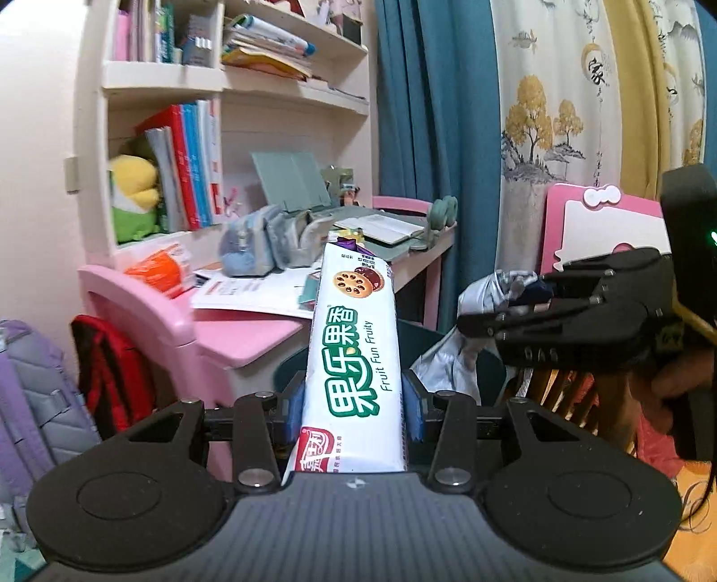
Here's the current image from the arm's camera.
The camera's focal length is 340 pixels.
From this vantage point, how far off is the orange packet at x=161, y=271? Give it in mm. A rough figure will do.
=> 509 millimeters
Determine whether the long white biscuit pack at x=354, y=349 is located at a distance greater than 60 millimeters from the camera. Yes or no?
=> Yes
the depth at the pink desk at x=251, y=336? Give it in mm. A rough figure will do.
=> 420 millimeters
